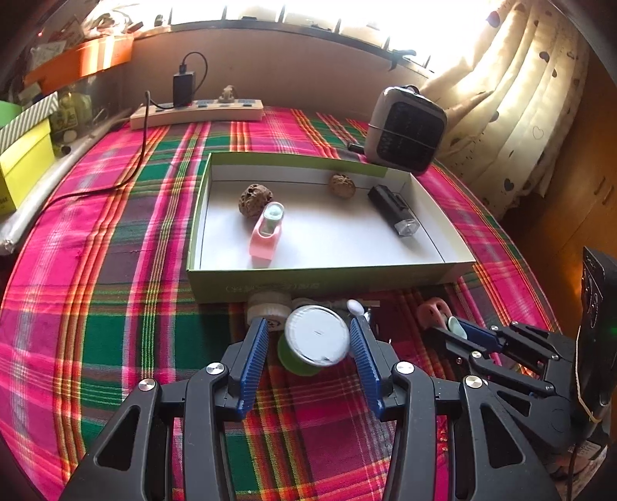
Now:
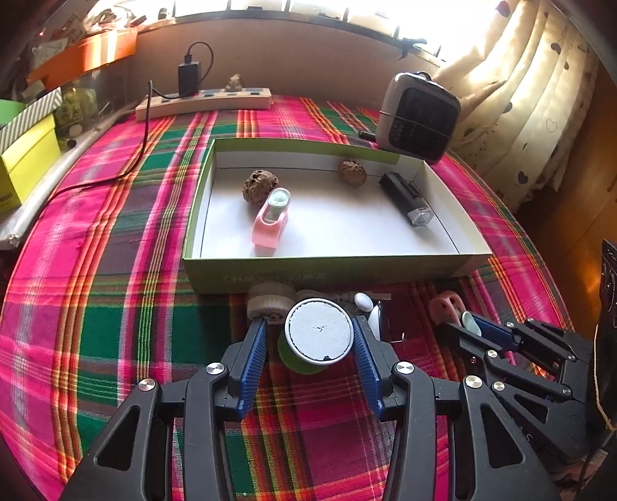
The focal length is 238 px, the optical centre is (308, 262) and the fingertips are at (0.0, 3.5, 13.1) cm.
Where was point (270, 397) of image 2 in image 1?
[270, 398]
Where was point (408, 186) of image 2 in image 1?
[395, 198]
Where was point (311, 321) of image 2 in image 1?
[310, 326]
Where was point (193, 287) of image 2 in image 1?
[195, 297]
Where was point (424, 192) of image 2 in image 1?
[411, 203]
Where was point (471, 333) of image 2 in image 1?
[457, 336]
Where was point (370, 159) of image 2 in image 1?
[359, 173]
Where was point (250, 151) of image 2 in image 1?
[245, 165]
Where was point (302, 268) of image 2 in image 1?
[298, 279]
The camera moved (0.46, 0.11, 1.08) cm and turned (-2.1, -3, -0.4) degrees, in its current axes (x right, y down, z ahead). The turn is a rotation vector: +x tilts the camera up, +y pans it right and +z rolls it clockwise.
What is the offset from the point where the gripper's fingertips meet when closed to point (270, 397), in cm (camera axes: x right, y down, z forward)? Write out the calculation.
In image 1: (270, 398)
Lens distortion: noticeable, but triangulation still works here
Corrected for the turn = (270, 398) rotated by (2.1, 3, 0.4) degrees = (282, 386)
Shift in x = 282 - 270 = 12 px
Pixels from centre = 282 - 308 = -26 px
Depth = (focal length × move right - pixels from centre × move ahead) / shift = (238 × 0.46 - (-26) × 1.08) / 12 = (109.48 - (-28.08)) / 12 = 137.56 / 12 = 11.5 cm
Right of the camera ≈ -2.1 cm
Down from the camera ≈ 7.5 cm
Offset = (right, down, depth) - fingertips = (-2.1, 7.5, 11.5) - (0.0, 3.5, 13.1) = (-2.1, 4.0, -1.6) cm
Would closing now pinch that exact spot? no
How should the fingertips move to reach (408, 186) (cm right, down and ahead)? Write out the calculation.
In image 1: (395, 198)
Lens distortion: too large to triangulate
Estimated depth ≈ 21.9 cm
Right of the camera ≈ 10.2 cm
Down from the camera ≈ -7.8 cm
Offset = (right, down, depth) - fingertips = (10.2, -7.8, 21.9) - (0.0, 3.5, 13.1) = (10.2, -11.3, 8.8) cm
Would closing now pinch that exact spot? no
